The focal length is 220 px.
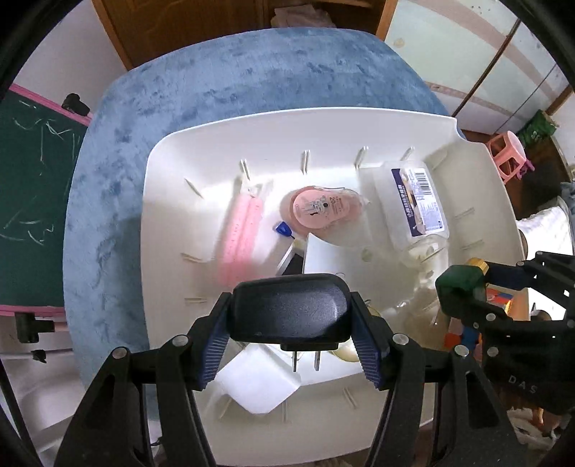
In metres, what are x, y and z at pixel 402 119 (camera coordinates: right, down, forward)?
(0.098, -0.105, 0.152)

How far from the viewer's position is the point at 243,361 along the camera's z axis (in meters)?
0.15

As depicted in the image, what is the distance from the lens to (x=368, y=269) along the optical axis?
0.16m

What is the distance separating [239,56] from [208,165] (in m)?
0.28

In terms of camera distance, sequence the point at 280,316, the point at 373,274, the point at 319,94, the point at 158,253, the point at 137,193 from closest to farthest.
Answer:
1. the point at 280,316
2. the point at 158,253
3. the point at 373,274
4. the point at 137,193
5. the point at 319,94

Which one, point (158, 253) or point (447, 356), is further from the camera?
point (158, 253)

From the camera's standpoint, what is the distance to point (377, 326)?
0.256 feet

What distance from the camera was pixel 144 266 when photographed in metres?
0.11

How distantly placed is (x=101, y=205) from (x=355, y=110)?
0.31 metres

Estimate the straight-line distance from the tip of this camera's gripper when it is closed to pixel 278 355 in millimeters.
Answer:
68

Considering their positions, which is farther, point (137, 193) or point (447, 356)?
point (137, 193)

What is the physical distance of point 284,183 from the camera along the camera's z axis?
8.51 inches

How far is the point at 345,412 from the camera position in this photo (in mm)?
135

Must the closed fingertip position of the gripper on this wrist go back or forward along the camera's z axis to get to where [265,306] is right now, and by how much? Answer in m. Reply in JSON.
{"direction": "back", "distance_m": 0.037}

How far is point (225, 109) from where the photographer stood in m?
0.24

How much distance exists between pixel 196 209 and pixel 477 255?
30.7 cm

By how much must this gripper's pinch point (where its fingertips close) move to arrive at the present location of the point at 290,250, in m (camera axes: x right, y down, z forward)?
(0.002, -0.027, 0.045)

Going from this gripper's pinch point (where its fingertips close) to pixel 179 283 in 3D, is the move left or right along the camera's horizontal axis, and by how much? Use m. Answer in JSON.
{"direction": "left", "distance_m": 0.084}

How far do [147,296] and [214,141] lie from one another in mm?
122

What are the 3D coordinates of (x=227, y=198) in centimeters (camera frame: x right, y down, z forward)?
(-6.1, -4.2, 21.1)

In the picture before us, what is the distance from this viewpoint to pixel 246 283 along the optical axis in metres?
0.10

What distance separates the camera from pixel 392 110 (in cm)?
14.2

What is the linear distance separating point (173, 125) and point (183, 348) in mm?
284

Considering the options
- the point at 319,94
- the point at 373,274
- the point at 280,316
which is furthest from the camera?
the point at 319,94

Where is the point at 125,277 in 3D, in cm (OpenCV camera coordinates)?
(-17.8, 4.1, 19.1)

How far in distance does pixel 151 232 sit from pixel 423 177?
0.792 feet

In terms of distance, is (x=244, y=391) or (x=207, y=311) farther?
(x=207, y=311)
